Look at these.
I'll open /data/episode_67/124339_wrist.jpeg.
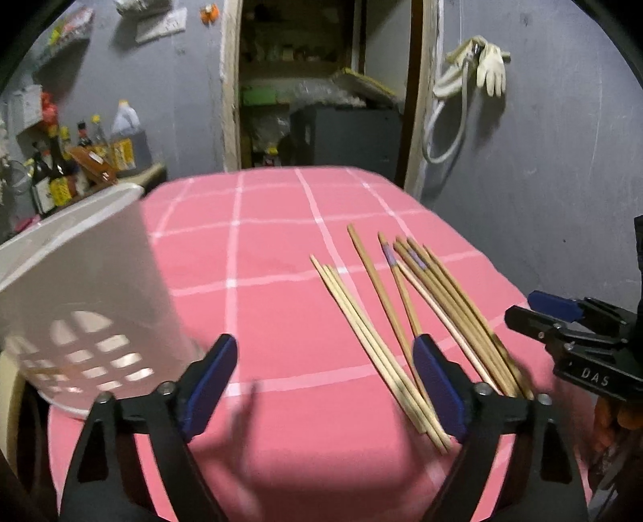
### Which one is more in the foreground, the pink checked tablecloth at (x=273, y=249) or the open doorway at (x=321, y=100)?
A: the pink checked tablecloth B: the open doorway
A

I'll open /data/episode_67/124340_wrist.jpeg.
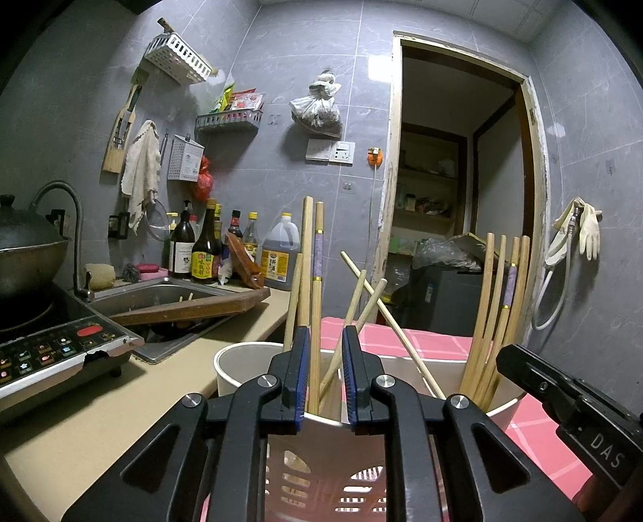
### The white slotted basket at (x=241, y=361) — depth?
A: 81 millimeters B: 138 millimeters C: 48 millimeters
B

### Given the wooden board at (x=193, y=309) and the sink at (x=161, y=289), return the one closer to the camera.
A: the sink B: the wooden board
B

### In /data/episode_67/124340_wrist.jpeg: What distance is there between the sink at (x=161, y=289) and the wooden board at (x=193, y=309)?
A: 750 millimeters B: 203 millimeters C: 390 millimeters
C

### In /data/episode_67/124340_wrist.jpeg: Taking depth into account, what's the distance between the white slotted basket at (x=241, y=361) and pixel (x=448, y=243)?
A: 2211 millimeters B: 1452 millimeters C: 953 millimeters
B

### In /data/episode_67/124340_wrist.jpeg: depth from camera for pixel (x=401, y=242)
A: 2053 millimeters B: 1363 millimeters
A

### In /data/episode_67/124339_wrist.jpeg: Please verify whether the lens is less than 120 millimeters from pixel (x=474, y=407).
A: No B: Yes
B

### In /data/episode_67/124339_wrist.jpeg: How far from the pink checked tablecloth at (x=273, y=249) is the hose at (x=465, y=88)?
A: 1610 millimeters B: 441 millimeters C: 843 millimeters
C

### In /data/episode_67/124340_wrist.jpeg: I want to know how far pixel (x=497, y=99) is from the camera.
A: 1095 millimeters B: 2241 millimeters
A

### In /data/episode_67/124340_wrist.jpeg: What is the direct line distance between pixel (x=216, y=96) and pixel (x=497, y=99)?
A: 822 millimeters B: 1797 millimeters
B

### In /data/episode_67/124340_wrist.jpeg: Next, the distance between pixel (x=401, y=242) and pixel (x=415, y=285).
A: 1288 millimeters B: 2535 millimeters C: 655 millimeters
C

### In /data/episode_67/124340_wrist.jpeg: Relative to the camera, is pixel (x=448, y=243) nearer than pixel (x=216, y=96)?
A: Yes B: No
B

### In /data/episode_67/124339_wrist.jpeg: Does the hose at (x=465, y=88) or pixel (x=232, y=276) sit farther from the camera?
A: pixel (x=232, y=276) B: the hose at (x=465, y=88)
B

